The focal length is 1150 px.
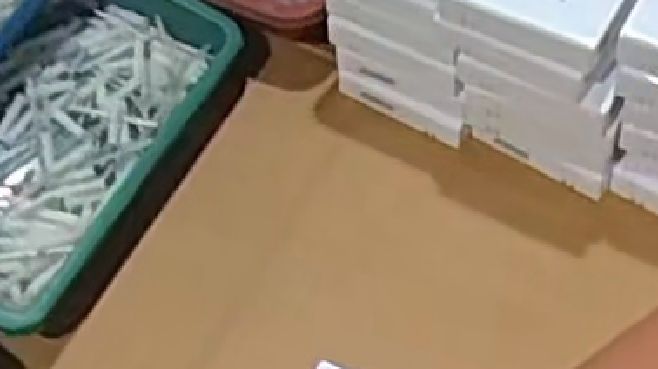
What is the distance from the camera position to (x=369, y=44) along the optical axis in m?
0.665

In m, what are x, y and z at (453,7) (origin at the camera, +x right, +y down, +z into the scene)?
(0.064, -0.092, 0.595)

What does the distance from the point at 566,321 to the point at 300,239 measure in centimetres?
14.9

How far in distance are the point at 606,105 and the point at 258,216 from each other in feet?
0.647

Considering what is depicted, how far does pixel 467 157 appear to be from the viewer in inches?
26.89

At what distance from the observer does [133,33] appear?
0.715 meters

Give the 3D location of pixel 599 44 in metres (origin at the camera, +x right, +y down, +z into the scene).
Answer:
(0.133, -0.069, 0.568)

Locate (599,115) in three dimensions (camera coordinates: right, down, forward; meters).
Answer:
(0.141, -0.036, 0.602)

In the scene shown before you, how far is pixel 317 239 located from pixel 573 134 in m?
0.151

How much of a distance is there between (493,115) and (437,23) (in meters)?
0.069

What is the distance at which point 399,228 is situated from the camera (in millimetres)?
650

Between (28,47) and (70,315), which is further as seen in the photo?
(28,47)

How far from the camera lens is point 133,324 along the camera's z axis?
616mm

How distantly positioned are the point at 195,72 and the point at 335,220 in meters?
0.137

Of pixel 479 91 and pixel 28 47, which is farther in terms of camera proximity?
pixel 28 47

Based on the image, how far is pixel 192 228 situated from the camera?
0.635 m

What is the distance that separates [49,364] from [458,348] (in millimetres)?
219

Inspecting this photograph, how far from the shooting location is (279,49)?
0.742 meters

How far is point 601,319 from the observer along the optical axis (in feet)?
1.990

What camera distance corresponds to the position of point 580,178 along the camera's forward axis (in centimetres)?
65.3

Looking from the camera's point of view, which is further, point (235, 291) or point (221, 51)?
point (221, 51)
